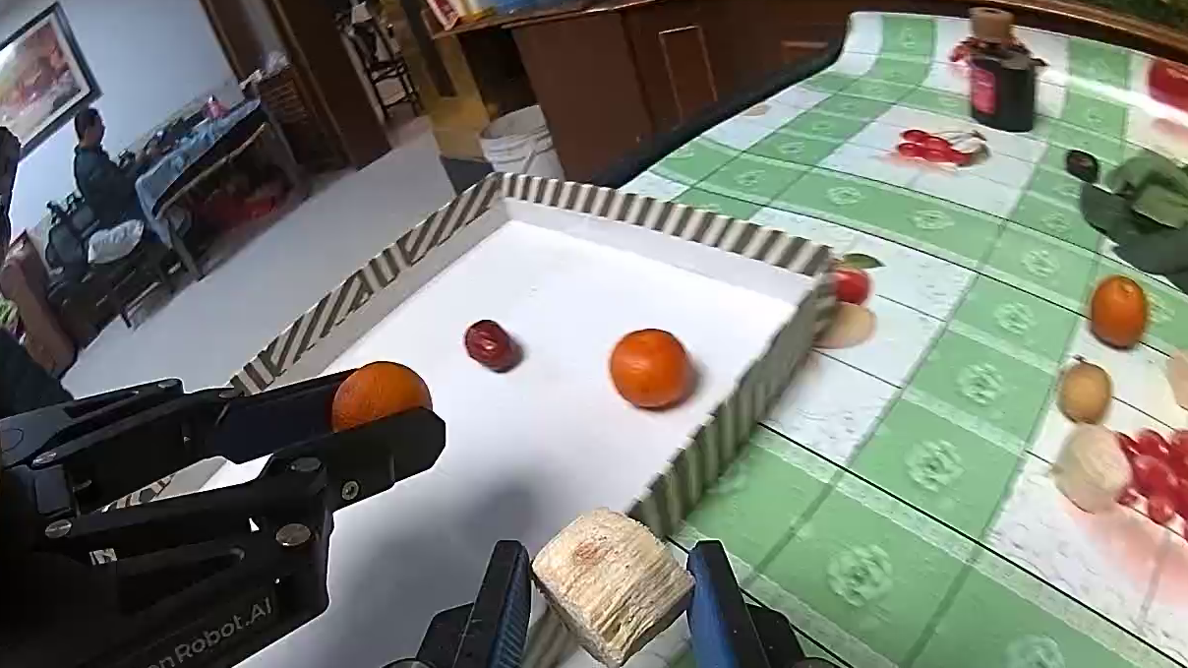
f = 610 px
If we want the beige chunk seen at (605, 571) and the small orange seen at (1113, 314) less likely to touch, which way should the small orange seen at (1113, 314) be nudged sideways in the picture, left or right? -> right
If a horizontal line swept down the image from its top edge, which would it touch first, the beige chunk or the small orange seen at (1113, 314)? -> the small orange
Which is nearer the right edge of the frame, the small orange seen at (1113, 314) or the beige chunk? -> the small orange
If y grows downward from the top of the photo, does the small orange seen at (1113, 314) have a smaller y than the beige chunk? -> yes
